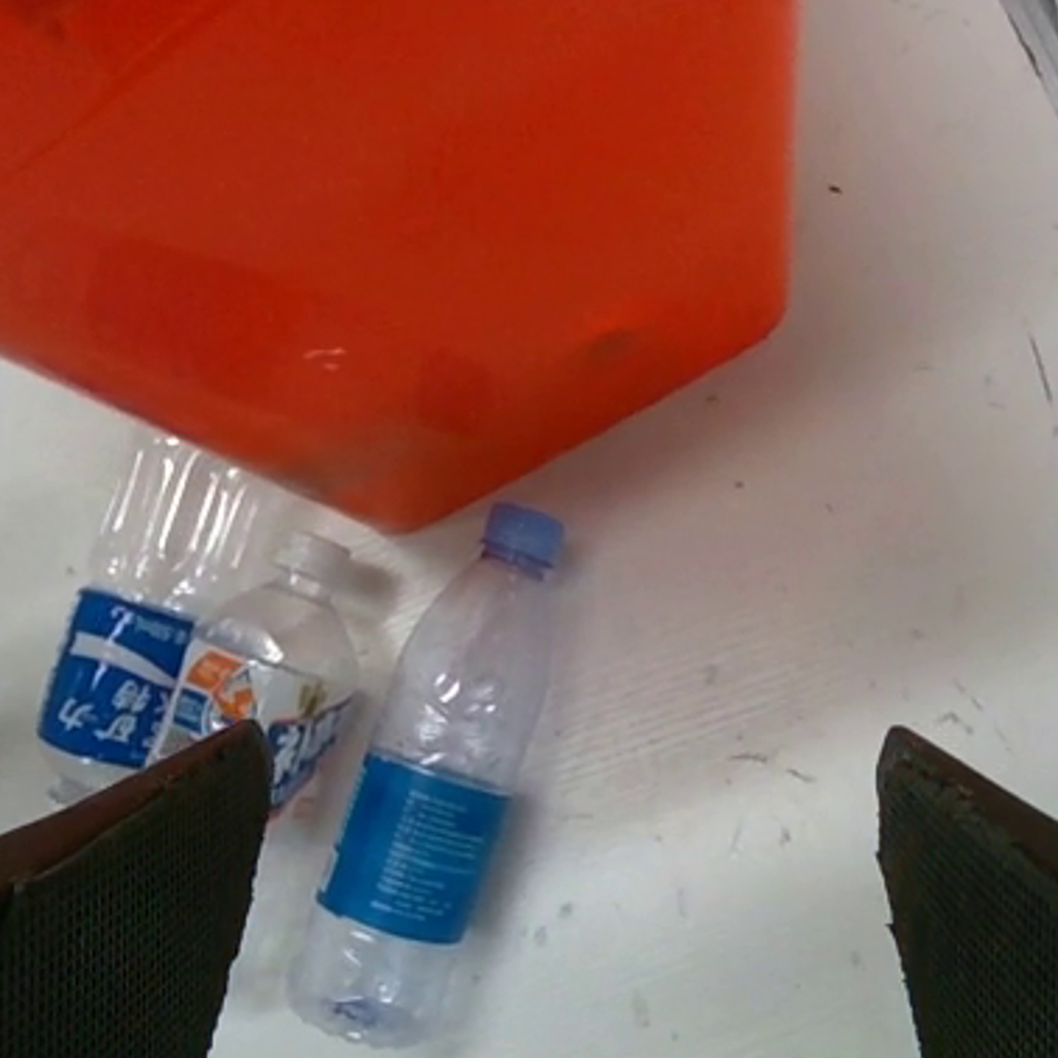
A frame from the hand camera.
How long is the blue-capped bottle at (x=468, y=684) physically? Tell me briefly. It measures roughly 223 millimeters.
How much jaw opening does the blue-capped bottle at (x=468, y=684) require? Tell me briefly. Something like 59 millimeters.
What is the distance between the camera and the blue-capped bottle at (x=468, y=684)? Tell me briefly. Looks like 452 millimeters.
